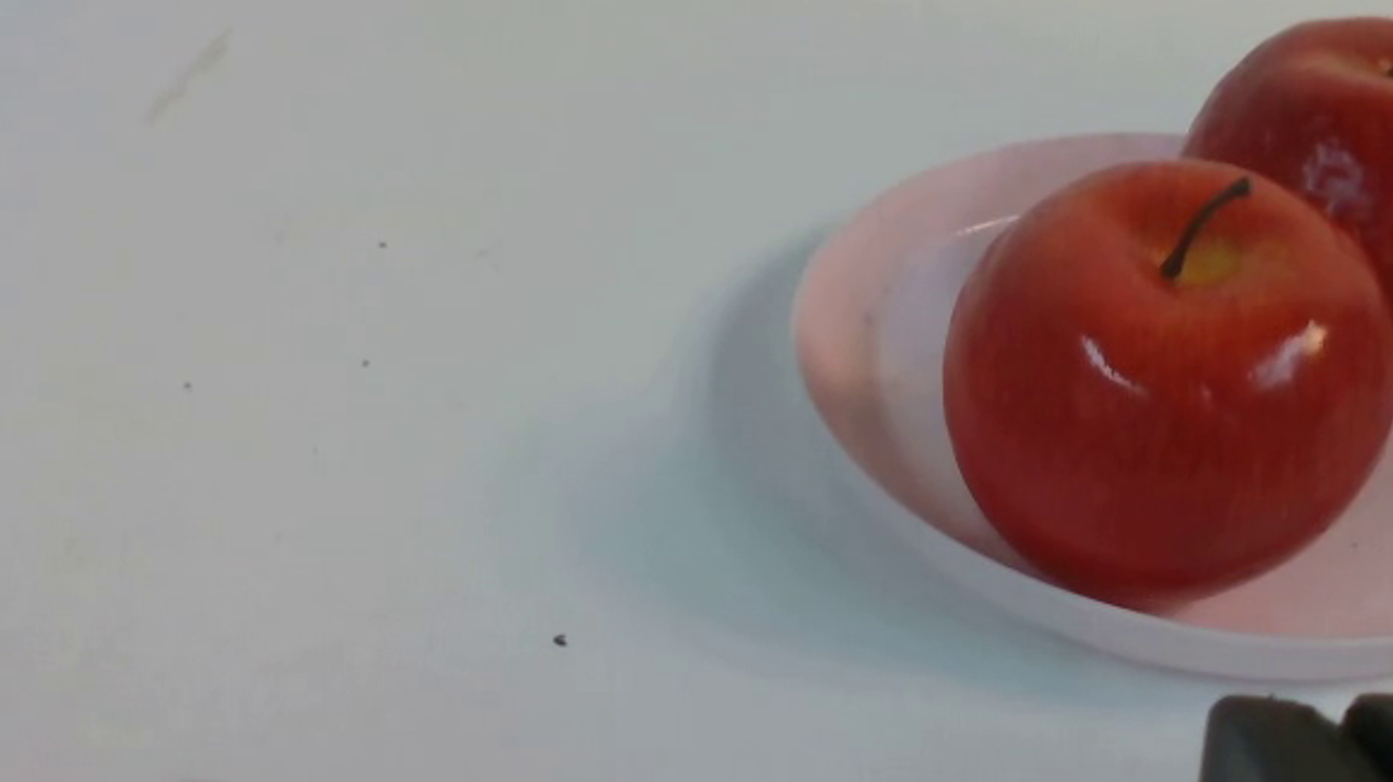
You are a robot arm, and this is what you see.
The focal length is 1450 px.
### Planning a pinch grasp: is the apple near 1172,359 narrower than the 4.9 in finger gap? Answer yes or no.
Yes

